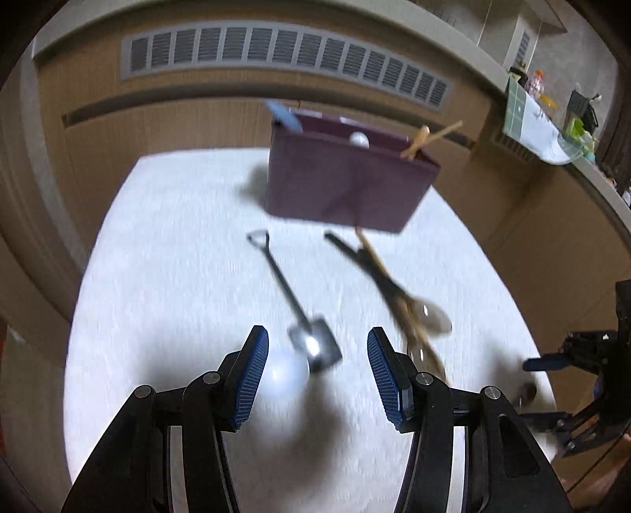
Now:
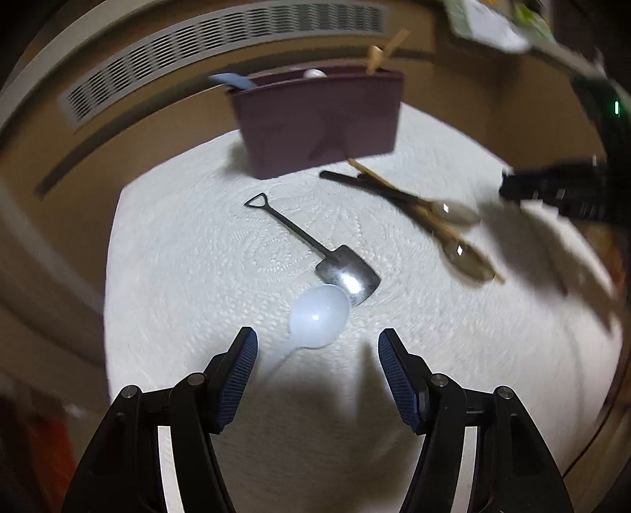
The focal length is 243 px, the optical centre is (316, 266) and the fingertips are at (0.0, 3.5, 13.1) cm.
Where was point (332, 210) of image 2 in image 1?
[323, 276]
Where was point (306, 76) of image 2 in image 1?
[351, 140]
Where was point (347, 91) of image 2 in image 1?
[382, 169]
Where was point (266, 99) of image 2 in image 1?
[305, 147]
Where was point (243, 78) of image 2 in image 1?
[293, 114]
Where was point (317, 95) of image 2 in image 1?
[352, 161]
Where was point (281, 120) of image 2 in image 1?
[312, 171]
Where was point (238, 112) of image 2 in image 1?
[275, 144]
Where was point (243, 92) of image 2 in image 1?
[287, 134]
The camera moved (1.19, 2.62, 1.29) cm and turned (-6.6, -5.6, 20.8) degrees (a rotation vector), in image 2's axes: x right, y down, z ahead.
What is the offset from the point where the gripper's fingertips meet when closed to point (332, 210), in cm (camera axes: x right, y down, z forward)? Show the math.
Same point in image 1: (323, 276)
Lens distortion: small
With the camera's turn undone = (323, 276) rotated by (6.6, 5.6, -20.8) degrees = (345, 241)
Shift in y = 241 - 210 = 31 px
Pixels from centre = 241 - 266 = -25 px
Depth = (focal length × move down - pixels from centre × move ahead) / shift = (243 × 2.62 - (-25) × 1.29) / 31 = (636.66 - (-32.25)) / 31 = 668.91 / 31 = 21.6 cm
Right of the camera = (x - centre x) × depth / focal length = (332 - 316) × 21.6 / 243 = 1.4 cm
Down from the camera = (y - centre y) × depth / focal length = (210 - 266) × 21.6 / 243 = -5.0 cm
Offset = (right, down, depth) - fingertips = (1.4, -5.0, 21.6) - (0.0, 3.5, 13.1) = (1.4, -8.5, 8.5) cm
Is that point where the fingertips would close? no
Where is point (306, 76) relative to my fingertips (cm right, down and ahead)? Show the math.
Same point in image 1: (351, 140)
Lens distortion: too large to triangulate
Depth ≈ 17.4 cm
Right of the camera ≈ -0.9 cm
Down from the camera ≈ -17.6 cm
Offset = (right, down, depth) - fingertips = (-0.9, -17.6, 17.4) - (0.0, 3.5, 13.1) = (-0.9, -21.1, 4.3) cm
Is that point where the fingertips would close? no
